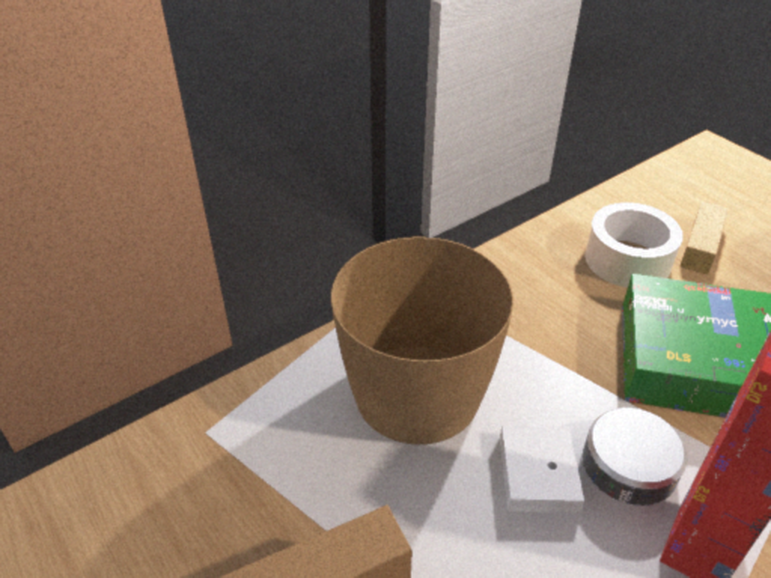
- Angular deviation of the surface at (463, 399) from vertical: 8 deg
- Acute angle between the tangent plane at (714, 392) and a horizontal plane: 90 deg
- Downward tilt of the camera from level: 43 deg
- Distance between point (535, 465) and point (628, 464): 7.8 cm
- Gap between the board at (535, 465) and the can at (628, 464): 1.0 cm
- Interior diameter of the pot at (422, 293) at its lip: 15.5 cm
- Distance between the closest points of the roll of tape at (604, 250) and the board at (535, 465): 23.7 cm
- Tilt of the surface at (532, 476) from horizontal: 0 deg
